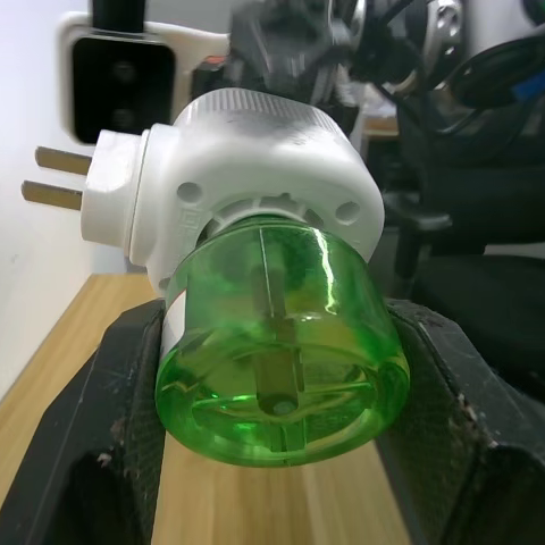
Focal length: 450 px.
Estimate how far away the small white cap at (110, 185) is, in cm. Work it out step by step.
True size ≈ 2.7 cm
Edge pixels: (102, 243), (119, 133)
Size in pixels = √((119 - 102)² + (243 - 133)²) = 111 px
Depth = focal length × true size / size in pixels = 450 × 2.7 / 111 = 10.9 cm
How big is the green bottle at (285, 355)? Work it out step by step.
True size ≈ 4.5 cm
Edge pixels: (273, 465), (301, 224)
Size in pixels = √((301 - 273)² + (465 - 224)²) = 243 px
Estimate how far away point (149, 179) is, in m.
0.10
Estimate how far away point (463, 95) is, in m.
0.28
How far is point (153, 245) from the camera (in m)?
0.10
